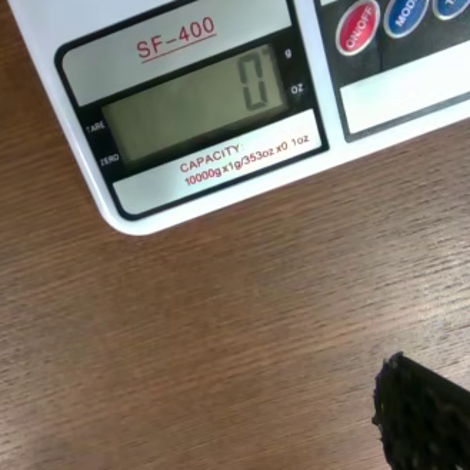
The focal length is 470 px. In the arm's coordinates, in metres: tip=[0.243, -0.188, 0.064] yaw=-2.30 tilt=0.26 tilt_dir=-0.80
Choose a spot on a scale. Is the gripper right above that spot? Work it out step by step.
Scale: pixel (242, 69)
Spot straight below the gripper: (161, 266)
Offset right in the picture ~ 0.024 m
Offset up in the picture ~ 0.067 m
Picture right, in the arm's axes = (cos(yaw), sin(yaw)) = (cos(-2.30), sin(-2.30)) = (-0.666, -0.746)
Picture up, in the arm's axes = (-sin(yaw), cos(yaw)) = (0.746, -0.666)
Move = offset right * picture right + offset up * picture up = 0.024 * (-0.666, -0.746) + 0.067 * (0.746, -0.666) = (0.034, -0.063) m
New position = tip + move = (0.243, -0.188) + (0.034, -0.063) = (0.277, -0.251) m
Length of the move = sqrt(0.034**2 + (-0.063)**2) = 0.072 m
Lined up (within 0.02 m)? 0.072 >= 0.02, so no
